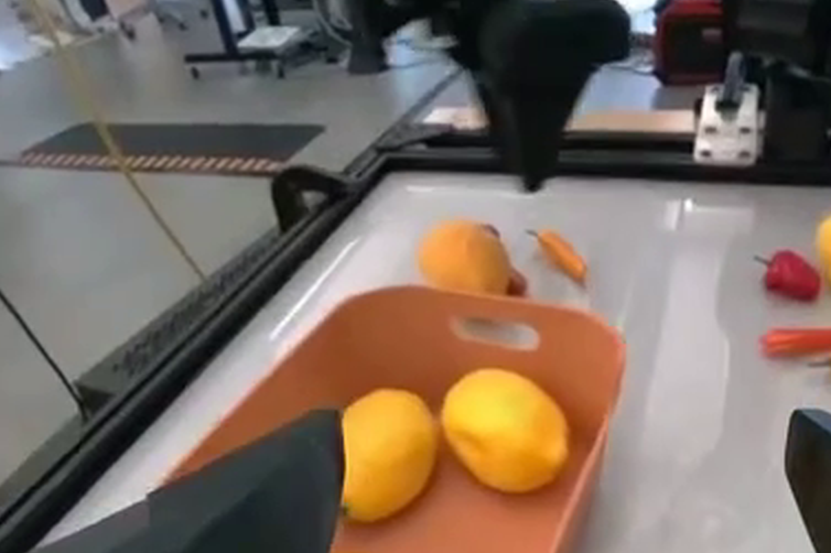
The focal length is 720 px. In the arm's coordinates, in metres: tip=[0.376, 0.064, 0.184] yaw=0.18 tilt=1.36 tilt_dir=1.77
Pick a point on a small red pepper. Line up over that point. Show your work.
Small red pepper: at (790, 278)
Spot straight below the gripper: below the picture
Gap right in the picture ≈ 0.150 m
Gap up in the picture ≈ 0.313 m
Picture right, in the arm's axes = (cos(yaw), sin(yaw)) = (cos(0.18), sin(0.18)) = (0.984, 0.179)
Picture up, in the arm's axes = (-sin(yaw), cos(yaw)) = (-0.179, 0.984)
Move = gap right * picture right + gap up * picture up = 0.150 * (0.984, 0.179) + 0.313 * (-0.179, 0.984) = (0.092, 0.335) m
Goal = tip + move = (0.376, 0.064) + (0.092, 0.335) = (0.468, 0.399) m
Distance to move = sqrt(0.092^2 + 0.335^2) = 0.347 m
Lined up before the move (within 0.02 m)? 0.347 >= 0.02, so no
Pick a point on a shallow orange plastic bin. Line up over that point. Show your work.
Shallow orange plastic bin: at (475, 545)
Spot straight below the gripper: below the picture
Gap right in the picture ≈ -0.043 m
Gap up in the picture ≈ 0.138 m
Picture right, in the arm's axes = (cos(yaw), sin(yaw)) = (cos(0.18), sin(0.18)) = (0.984, 0.179)
Picture up, in the arm's axes = (-sin(yaw), cos(yaw)) = (-0.179, 0.984)
Move = gap right * picture right + gap up * picture up = -0.043 * (0.984, 0.179) + 0.138 * (-0.179, 0.984) = (-0.067, 0.128) m
Goal = tip + move = (0.376, 0.064) + (-0.067, 0.128) = (0.309, 0.192) m
Distance to move = sqrt((-0.067)^2 + 0.128^2) = 0.144 m
Lined up before the move (within 0.02 m)? 0.144 >= 0.02, so no
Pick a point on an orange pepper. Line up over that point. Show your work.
Orange pepper: at (558, 252)
Spot straight below the gripper: below the picture
Gap right in the picture ≈ 0.010 m
Gap up in the picture ≈ 0.377 m
Picture right, in the arm's axes = (cos(yaw), sin(yaw)) = (cos(0.18), sin(0.18)) = (0.984, 0.179)
Picture up, in the arm's axes = (-sin(yaw), cos(yaw)) = (-0.179, 0.984)
Move = gap right * picture right + gap up * picture up = 0.010 * (0.984, 0.179) + 0.377 * (-0.179, 0.984) = (-0.058, 0.373) m
Goal = tip + move = (0.376, 0.064) + (-0.058, 0.373) = (0.318, 0.437) m
Distance to move = sqrt((-0.058)^2 + 0.373^2) = 0.377 m
Lined up before the move (within 0.02 m)? 0.377 >= 0.02, so no
